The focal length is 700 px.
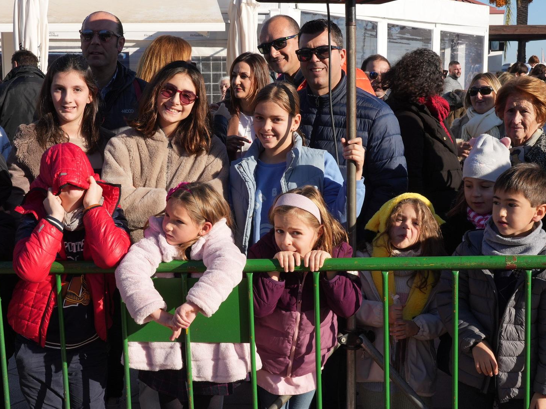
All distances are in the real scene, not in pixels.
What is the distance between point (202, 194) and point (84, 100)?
44.0 inches

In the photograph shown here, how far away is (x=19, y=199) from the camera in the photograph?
333 centimetres

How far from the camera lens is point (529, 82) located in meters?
4.12

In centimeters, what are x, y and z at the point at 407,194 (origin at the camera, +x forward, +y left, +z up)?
(352, -66, 5)

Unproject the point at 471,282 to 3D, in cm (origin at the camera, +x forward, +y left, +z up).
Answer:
(322, -89, -35)

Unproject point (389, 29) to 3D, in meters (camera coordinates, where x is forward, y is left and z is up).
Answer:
(14.41, -2.35, 3.53)

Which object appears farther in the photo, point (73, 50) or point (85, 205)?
point (73, 50)

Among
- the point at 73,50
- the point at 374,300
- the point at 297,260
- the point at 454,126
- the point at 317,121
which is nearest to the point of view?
the point at 297,260

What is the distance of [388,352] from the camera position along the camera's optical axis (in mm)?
2931

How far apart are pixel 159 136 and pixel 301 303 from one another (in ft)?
3.90

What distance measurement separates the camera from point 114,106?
439 cm

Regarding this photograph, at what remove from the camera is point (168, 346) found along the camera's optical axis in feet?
9.73

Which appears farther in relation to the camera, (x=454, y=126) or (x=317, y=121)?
(x=454, y=126)

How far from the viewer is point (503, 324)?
10.1ft

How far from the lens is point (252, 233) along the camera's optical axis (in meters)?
3.54

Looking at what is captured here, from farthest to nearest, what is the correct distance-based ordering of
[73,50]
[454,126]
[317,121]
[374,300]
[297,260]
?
[73,50]
[454,126]
[317,121]
[374,300]
[297,260]

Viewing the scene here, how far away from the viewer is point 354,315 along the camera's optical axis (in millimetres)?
3251

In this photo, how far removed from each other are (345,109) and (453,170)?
0.81 metres

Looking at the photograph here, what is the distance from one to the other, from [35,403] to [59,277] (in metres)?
0.61

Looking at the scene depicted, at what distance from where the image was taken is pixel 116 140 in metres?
3.57

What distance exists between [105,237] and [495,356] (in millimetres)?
1759

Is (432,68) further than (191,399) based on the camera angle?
Yes

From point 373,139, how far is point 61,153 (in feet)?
5.67
